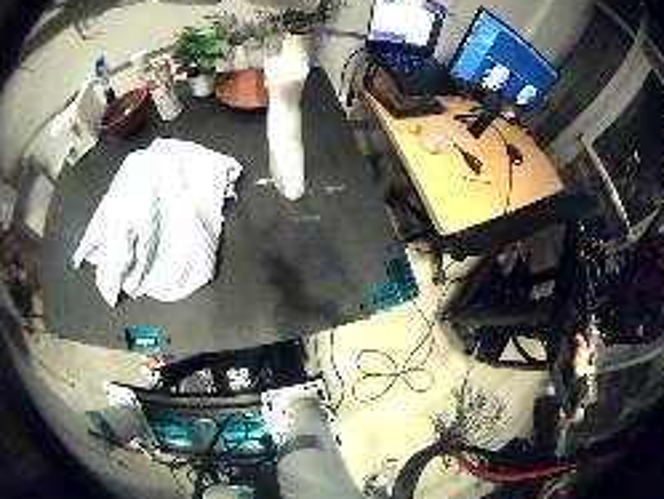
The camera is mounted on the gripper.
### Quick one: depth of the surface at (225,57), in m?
From the lens, the surface at (225,57) is about 0.372 m away.

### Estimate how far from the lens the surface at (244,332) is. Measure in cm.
The depth of the surface at (244,332) is 33.3 cm.

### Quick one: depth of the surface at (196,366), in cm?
The depth of the surface at (196,366) is 65.0 cm.

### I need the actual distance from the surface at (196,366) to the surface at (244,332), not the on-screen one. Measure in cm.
The distance separating the surface at (196,366) and the surface at (244,332) is roughly 59.3 cm.

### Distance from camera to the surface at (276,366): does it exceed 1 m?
No.

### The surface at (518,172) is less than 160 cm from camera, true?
Yes.

